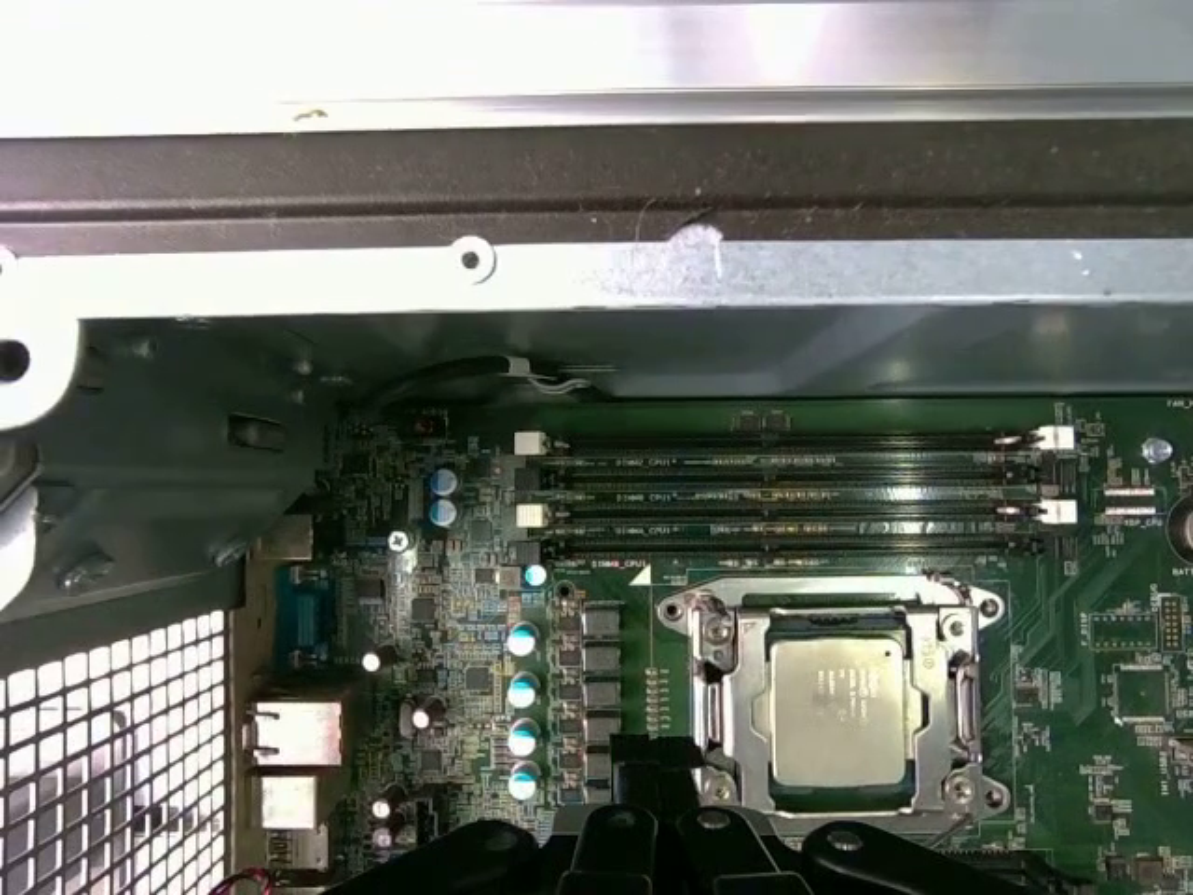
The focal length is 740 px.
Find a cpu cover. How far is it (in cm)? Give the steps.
Position in the image: (841, 601)
Opposite edges: (690, 710), (979, 704)
Span in the image = √((979 - 690)² + (710 - 704)²) = 289 px
Actual span ≈ 8.4 cm
Depth = focal length × actual span / span in the image = 740 × 8.4 / 289 = 21.5 cm
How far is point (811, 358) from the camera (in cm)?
17.2
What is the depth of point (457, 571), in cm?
22.2
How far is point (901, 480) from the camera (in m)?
0.219
